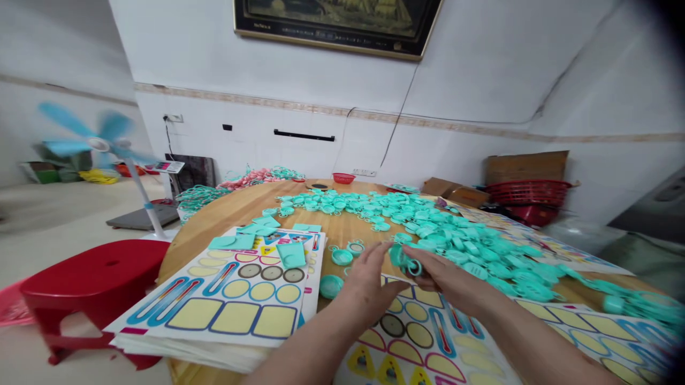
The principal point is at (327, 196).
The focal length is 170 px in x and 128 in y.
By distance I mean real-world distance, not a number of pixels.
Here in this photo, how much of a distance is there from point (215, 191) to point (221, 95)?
3.390 ft

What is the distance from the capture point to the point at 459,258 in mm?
418

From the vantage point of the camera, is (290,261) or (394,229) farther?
(394,229)

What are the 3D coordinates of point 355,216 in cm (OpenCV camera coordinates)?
(10.6, 9.9, 63.5)

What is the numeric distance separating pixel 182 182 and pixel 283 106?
1375 mm

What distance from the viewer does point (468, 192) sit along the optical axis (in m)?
1.387

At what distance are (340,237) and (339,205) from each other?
22.4 centimetres

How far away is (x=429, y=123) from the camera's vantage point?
1.470 metres

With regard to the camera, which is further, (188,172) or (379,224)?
(188,172)

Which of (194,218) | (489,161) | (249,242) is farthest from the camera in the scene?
(489,161)

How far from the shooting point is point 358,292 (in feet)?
0.642

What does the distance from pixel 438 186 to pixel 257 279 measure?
5.758 ft

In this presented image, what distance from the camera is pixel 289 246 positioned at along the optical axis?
14.45 inches

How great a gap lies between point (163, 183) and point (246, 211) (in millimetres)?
2013

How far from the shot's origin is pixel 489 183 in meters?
1.765

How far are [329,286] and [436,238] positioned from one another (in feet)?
1.247

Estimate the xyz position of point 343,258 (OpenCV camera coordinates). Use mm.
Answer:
(37, 185, 382)

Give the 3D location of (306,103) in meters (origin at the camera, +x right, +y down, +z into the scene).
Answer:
(-0.175, -1.031, 1.397)

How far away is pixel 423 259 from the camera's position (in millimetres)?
235

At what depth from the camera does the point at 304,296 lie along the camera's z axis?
257mm

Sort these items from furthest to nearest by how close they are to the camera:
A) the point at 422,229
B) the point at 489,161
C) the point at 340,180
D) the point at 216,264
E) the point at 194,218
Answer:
the point at 489,161
the point at 340,180
the point at 422,229
the point at 194,218
the point at 216,264

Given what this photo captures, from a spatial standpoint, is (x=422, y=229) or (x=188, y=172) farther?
(x=188, y=172)

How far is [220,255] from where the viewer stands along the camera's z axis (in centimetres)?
32.4
